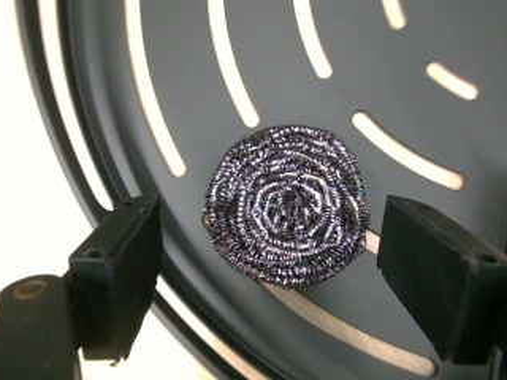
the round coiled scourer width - 55 mm
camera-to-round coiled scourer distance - 118 mm
